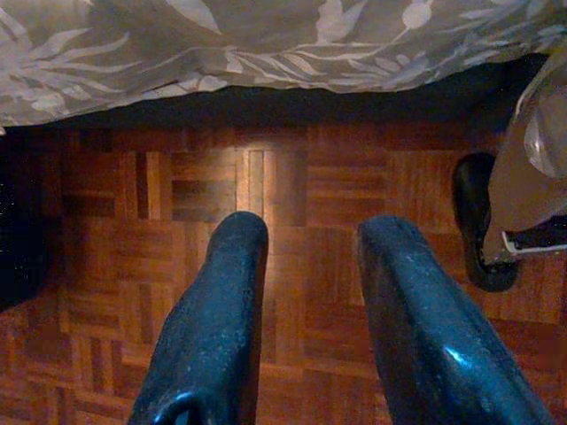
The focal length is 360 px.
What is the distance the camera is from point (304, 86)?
32.6cm

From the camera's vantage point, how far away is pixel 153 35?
0.238 m

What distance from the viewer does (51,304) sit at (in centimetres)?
82.4

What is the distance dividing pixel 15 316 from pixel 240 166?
68.0 cm

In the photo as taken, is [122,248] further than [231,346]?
Yes

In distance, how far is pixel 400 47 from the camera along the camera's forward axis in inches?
8.90

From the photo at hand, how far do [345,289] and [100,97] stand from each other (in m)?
0.480

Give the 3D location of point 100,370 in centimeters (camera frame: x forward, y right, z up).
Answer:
(80.5, -40.5, -35.7)

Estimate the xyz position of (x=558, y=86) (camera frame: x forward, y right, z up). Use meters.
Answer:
(0.209, 0.164, 0.074)

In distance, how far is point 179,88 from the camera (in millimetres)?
353

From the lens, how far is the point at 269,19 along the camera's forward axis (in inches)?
8.46

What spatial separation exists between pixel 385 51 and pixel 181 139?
1.724ft

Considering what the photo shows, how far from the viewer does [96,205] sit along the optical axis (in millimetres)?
761

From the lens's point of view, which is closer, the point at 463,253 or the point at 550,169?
the point at 550,169

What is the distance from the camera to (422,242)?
85mm

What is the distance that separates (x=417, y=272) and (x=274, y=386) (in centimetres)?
71.0

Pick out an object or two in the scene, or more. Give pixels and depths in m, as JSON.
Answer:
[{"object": "wooden parquet floor", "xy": [267, 186], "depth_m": 0.656}]

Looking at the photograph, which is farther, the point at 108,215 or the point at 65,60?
the point at 108,215
